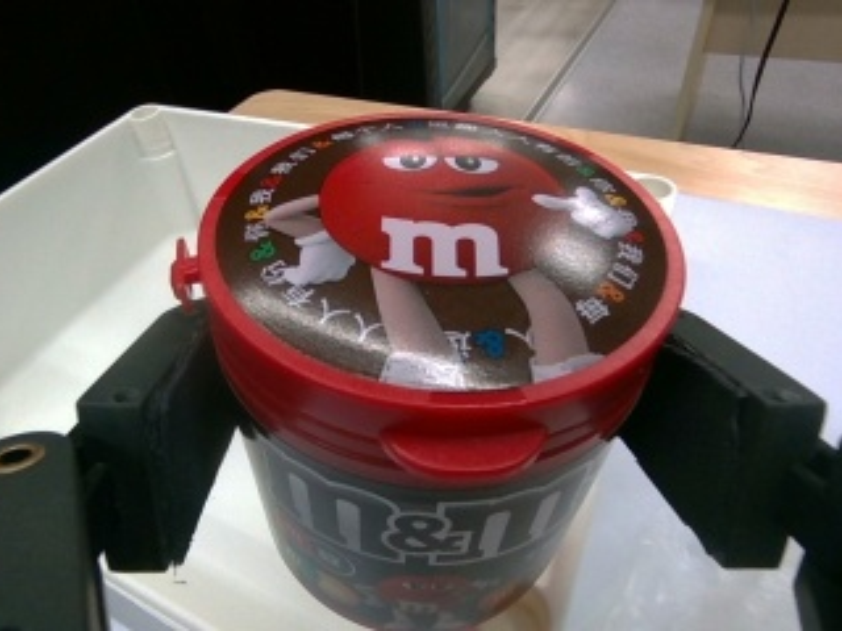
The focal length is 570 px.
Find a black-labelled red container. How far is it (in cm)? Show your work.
Location: (435, 266)
Endpoints: (198, 239), (599, 455)
Span in the image = √((599 - 198)² + (455 - 239)²) = 455 px
True span ≈ 6.0 cm
Depth = focal length × true span / span in the image = 570 × 6.0 / 455 = 7.5 cm
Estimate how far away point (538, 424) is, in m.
0.063
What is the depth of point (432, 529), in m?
0.073
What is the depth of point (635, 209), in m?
0.084
